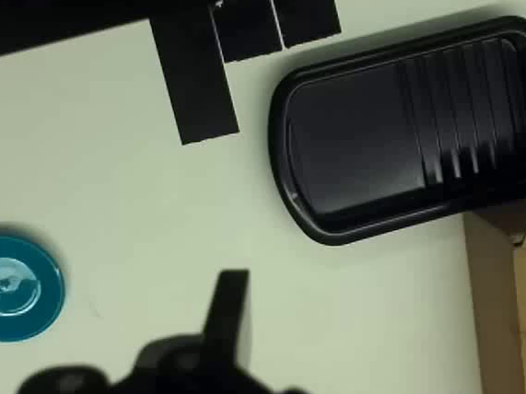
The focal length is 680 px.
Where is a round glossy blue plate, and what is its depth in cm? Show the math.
Pixel: (3, 287)
Edge pixels: (2, 236), (2, 341)
Apparent size = 341 − 236 = 105 px
Physical size ≈ 9.4 cm
Depth = focal length × physical size / apparent size = 680 × 9.4 / 105 = 60.9 cm
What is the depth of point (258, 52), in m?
0.56
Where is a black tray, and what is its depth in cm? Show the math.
Pixel: (416, 131)
Edge pixels: (396, 45), (440, 216)
Apparent size = √((440 − 396)² + (216 − 45)²) = 177 px
Physical size ≈ 15.3 cm
Depth = focal length × physical size / apparent size = 680 × 15.3 / 177 = 58.8 cm
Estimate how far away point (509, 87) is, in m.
0.58
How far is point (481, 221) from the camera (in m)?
0.58
